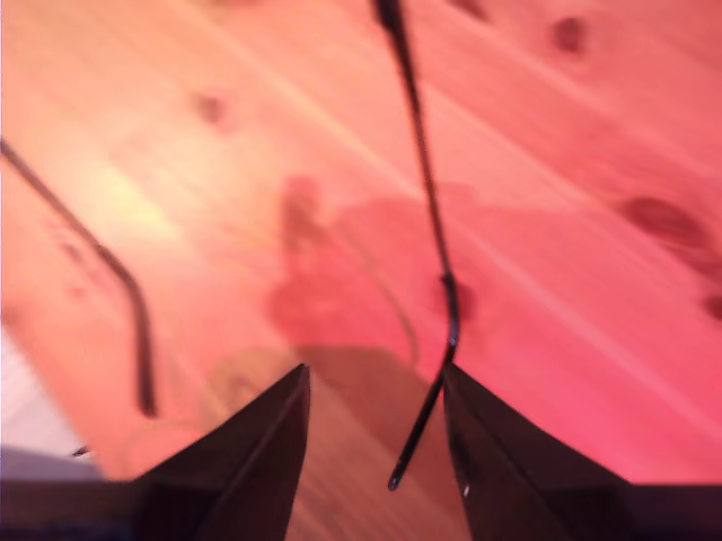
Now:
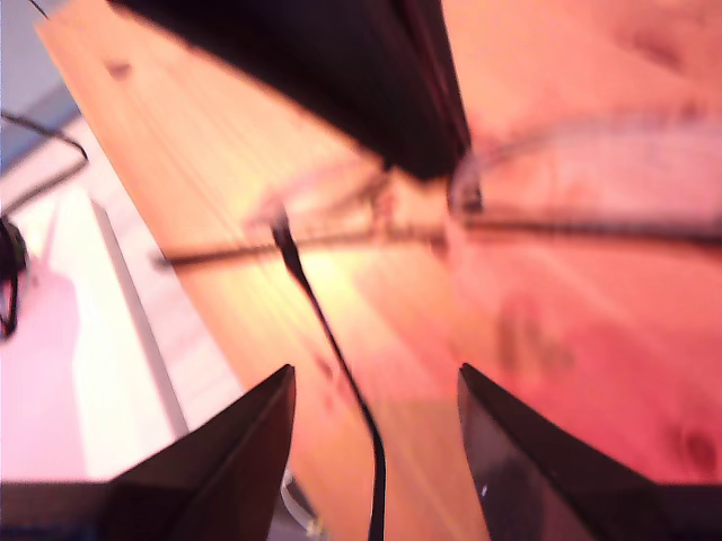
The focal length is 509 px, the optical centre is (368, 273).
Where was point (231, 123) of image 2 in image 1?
out of view
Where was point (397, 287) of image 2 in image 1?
[164, 159]
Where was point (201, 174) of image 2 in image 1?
out of view
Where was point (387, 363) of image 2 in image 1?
[149, 242]
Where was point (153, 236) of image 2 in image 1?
out of view
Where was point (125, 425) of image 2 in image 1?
out of view
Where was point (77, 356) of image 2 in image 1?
out of view
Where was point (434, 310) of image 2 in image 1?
[206, 181]
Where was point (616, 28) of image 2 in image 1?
out of view
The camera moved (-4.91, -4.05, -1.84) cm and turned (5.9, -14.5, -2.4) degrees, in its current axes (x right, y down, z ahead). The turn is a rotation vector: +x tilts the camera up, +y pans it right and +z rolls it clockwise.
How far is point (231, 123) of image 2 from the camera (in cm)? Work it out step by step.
Same point in image 1: out of view, so can't triangulate
Depth ≈ 41.6 cm
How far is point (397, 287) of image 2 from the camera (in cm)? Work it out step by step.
Same point in image 1: (164, 159)
Lens distortion: small
Without the rotation = (164, 159) rotated by (-5.9, 14.5, 2.4) degrees = (308, 213)
Parallax in x = 308 − 397 = -89 px
Pixels from centre = 308 − 368 = -60 px
Depth = (focal length × move right − pixels from centre × move ahead) ÷ parallax = (509 × (-4.91) − (-60) × (-1.84)) ÷ (-89) = (-2499.19 − 110.4) ÷ (-89) = -2609.59 ÷ (-89) = 29.3 cm
